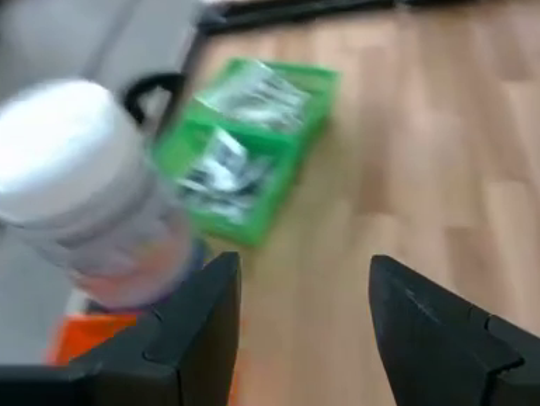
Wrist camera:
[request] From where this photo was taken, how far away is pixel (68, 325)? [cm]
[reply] Pixel (68, 325) sits about 38.1 cm away.
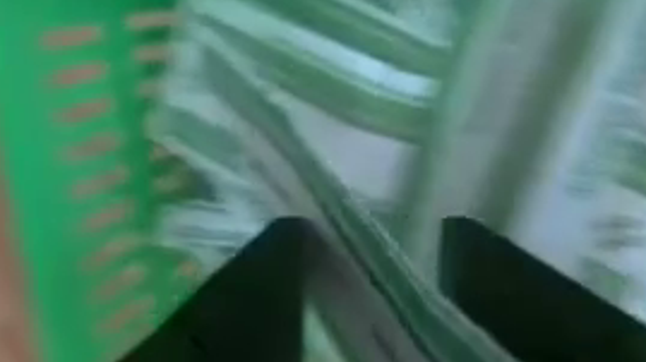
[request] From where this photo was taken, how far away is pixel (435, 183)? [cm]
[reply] Pixel (435, 183) sits about 12.0 cm away.
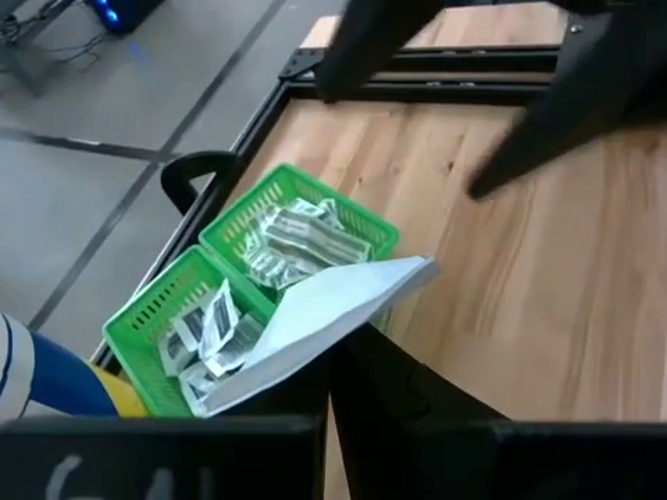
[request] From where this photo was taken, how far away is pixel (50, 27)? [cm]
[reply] Pixel (50, 27) sits about 329.8 cm away.
